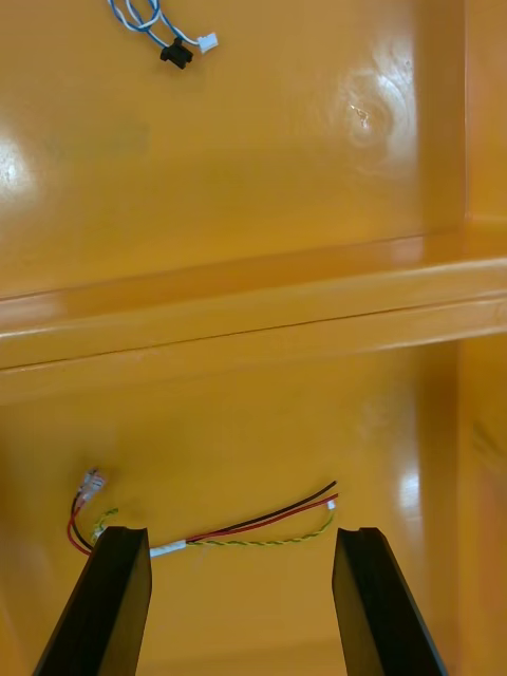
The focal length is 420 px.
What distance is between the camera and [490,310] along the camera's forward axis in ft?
0.527

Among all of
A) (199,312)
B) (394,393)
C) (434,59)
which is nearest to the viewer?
(199,312)

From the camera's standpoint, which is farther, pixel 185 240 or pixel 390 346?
pixel 185 240

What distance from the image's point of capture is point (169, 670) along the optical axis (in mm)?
291

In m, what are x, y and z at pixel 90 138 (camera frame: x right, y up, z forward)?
(-0.073, 0.094, 0.195)

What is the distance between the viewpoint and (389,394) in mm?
236

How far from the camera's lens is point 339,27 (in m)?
0.185

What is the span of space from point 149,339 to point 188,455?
0.110 meters

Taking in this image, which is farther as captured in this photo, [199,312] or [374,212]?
[374,212]

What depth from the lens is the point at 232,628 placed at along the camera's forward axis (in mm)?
283

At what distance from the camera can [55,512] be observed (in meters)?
0.253

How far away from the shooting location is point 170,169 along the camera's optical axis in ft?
0.655

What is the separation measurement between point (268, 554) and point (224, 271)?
183mm

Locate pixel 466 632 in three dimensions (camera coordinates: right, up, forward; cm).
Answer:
(15.2, -20.2, 28.3)

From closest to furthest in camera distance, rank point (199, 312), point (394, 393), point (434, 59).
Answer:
point (199, 312), point (434, 59), point (394, 393)

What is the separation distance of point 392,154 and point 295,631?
30.6cm

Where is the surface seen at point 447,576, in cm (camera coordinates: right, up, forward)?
(13.5, -15.9, 27.5)

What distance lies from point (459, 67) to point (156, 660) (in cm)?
39.9

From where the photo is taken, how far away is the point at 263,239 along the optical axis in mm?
210

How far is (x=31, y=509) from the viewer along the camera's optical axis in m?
0.252

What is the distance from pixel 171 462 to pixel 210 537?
2.31 inches

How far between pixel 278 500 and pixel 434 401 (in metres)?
0.110

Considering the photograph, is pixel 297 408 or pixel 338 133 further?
pixel 297 408
